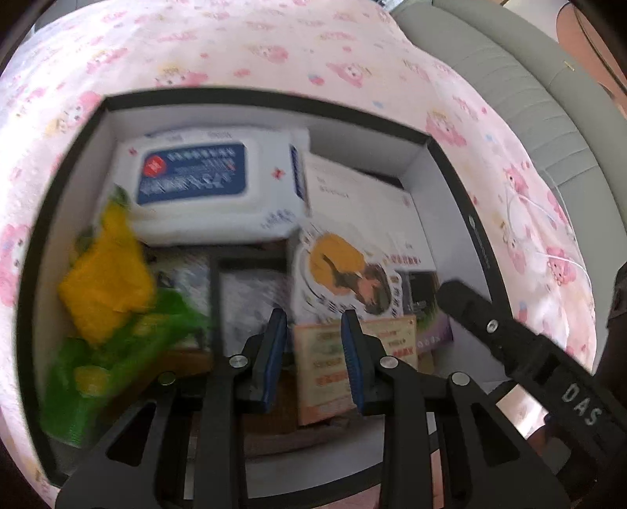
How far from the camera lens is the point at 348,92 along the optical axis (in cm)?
31.5

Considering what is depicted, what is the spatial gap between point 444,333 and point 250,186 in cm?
19.9

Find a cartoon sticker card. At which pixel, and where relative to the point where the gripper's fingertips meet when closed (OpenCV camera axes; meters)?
(345, 274), offset (0.021, -0.023, 0.018)

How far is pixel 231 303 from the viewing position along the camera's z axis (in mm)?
142

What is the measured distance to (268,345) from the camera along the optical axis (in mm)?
89

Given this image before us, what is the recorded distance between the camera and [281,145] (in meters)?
0.158

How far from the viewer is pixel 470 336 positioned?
169 mm

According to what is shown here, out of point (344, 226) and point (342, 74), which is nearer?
point (344, 226)

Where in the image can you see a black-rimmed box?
(71, 164)

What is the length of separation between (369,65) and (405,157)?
0.291 m

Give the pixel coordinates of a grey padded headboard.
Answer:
[529, 98]

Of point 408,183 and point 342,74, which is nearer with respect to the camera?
point 408,183

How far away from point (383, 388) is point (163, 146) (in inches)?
7.38

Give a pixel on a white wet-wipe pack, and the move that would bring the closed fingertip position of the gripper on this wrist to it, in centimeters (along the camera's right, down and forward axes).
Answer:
(204, 184), offset (-6.7, -7.9, 0.4)

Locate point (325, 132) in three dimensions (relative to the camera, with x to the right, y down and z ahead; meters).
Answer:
(0.011, -0.103, 0.184)

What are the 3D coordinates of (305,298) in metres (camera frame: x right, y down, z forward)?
(-0.003, 0.023, 0.126)

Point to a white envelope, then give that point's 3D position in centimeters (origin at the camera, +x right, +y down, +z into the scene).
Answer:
(365,199), at (4.3, -4.5, 18.8)

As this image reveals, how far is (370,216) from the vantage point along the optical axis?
184 millimetres

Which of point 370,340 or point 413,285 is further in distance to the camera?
point 413,285

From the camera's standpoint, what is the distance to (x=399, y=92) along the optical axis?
0.330 m

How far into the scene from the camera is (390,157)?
220 millimetres

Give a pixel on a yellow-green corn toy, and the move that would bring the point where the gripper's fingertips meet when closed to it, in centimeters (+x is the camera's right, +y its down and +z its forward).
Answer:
(114, 298), offset (-9.3, -1.5, -4.7)

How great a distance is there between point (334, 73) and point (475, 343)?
439 mm
